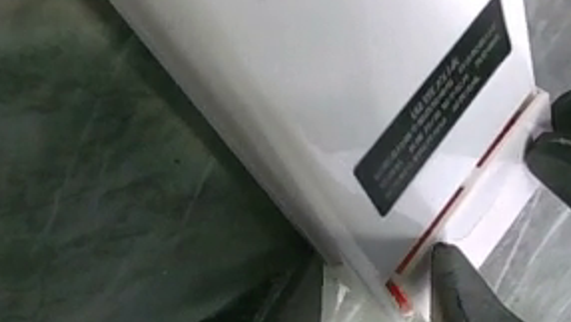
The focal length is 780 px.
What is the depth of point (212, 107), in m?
0.10
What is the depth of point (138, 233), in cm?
11.5
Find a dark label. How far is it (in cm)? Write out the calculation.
Pixel: (418, 129)
Edges: (368, 193), (504, 18)
Size in the image = sqrt((504 - 368)^2 + (193 - 18)^2) = 222 px
True size ≈ 3.6 cm
Depth = focal length * true size / size in the image = 780 * 3.6 / 222 = 12.6 cm
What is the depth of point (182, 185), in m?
0.12
